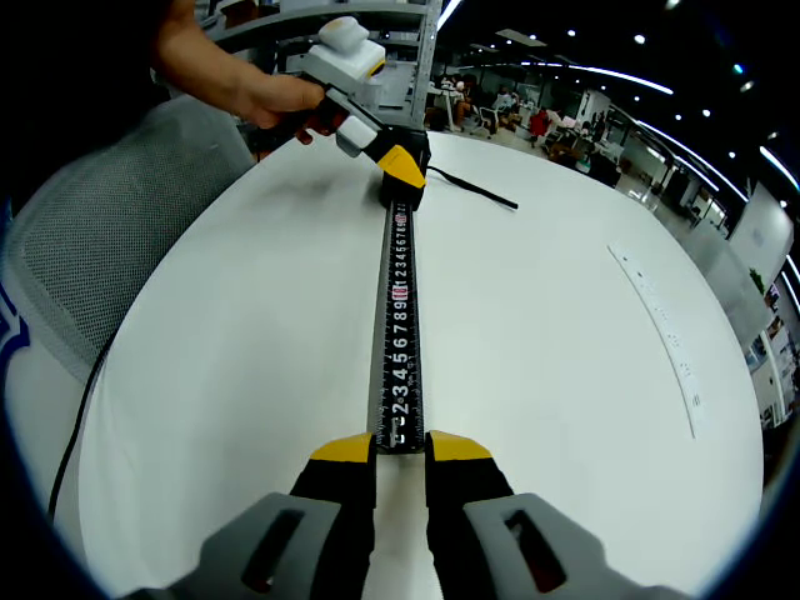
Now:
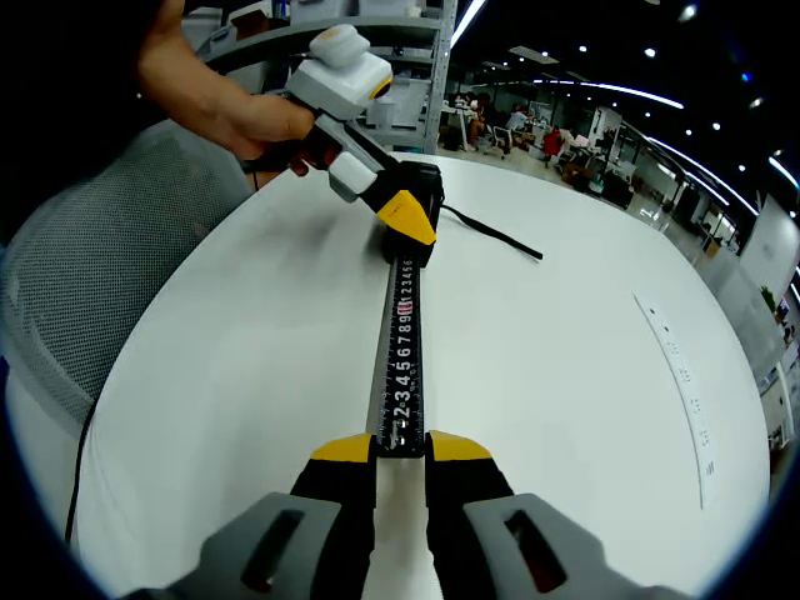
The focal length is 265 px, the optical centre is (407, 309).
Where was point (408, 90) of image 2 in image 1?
[395, 72]
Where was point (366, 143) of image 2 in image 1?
[365, 112]
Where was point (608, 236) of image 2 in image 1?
[585, 200]
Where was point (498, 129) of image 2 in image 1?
[484, 110]
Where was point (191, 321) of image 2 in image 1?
[209, 261]
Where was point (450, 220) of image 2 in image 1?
[437, 179]
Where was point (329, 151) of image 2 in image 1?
[337, 117]
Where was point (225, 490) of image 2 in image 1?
[240, 391]
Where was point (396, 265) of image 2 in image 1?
[392, 209]
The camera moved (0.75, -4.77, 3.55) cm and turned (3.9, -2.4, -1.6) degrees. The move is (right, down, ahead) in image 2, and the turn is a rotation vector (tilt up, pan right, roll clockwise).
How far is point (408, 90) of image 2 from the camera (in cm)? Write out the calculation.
Same point in image 1: (395, 72)
Lens distortion: too large to triangulate
Estimated depth ~ 91.4 cm
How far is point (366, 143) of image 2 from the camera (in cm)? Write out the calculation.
Same point in image 1: (365, 112)
Lens distortion: too large to triangulate
Estimated depth ~ 21.2 cm
